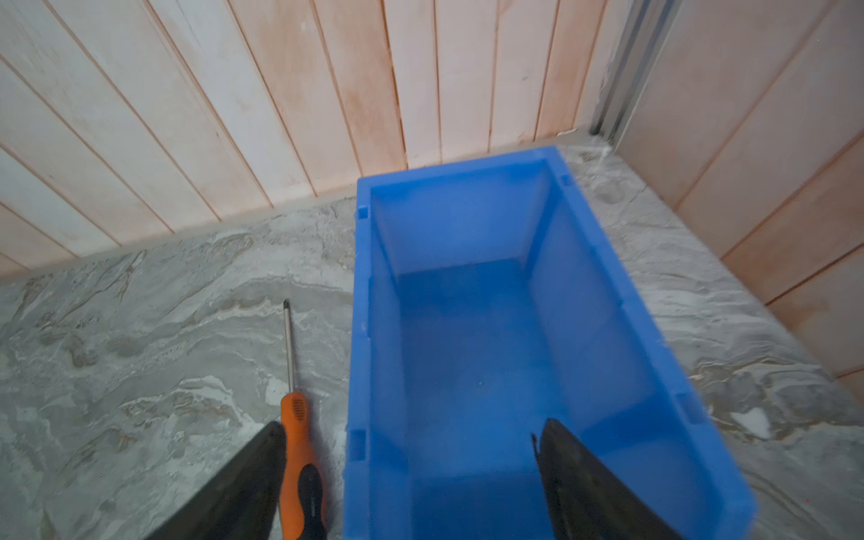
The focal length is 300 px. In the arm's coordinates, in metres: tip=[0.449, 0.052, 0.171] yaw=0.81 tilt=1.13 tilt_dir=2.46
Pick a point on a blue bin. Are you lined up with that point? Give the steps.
Blue bin: pixel (505, 332)
Going straight down, the gripper lands at: (444, 480)
Offset right in the image ≈ 0.062 m
Offset up in the image ≈ 0.100 m
Image right, in the arm's axes = (cos(yaw), sin(yaw)) = (cos(0.81), sin(0.81)) = (0.689, 0.724)
Image up, in the arm's axes = (-sin(yaw), cos(yaw)) = (-0.724, 0.689)
Move = offset right × image right + offset up × image up = 0.062 × (0.689, 0.724) + 0.100 × (-0.724, 0.689) = (-0.030, 0.114) m
Goal = tip + move = (0.449, 0.052) + (-0.030, 0.114) = (0.419, 0.166) m
Distance to move = √((-0.030)² + 0.114²) = 0.118 m
Lined up (within 0.02 m)? 0.118 ≥ 0.02, so no
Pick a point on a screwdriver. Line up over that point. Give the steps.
Screwdriver: pixel (301, 497)
Going straight down, the gripper lands at: (444, 480)
Offset right in the image ≈ -0.090 m
Offset up in the image ≈ -0.010 m
Image right, in the arm's axes = (cos(yaw), sin(yaw)) = (cos(0.81), sin(0.81)) = (0.689, 0.724)
Image up, in the arm's axes = (-sin(yaw), cos(yaw)) = (-0.724, 0.689)
Move = offset right × image right + offset up × image up = -0.090 × (0.689, 0.724) + (-0.010) × (-0.724, 0.689) = (-0.055, -0.072) m
Goal = tip + move = (0.449, 0.052) + (-0.055, -0.072) = (0.394, -0.020) m
Distance to move = √((-0.055)² + (-0.072)²) = 0.091 m
Lined up before moving (within 0.02 m)? 0.091 ≥ 0.02, so no
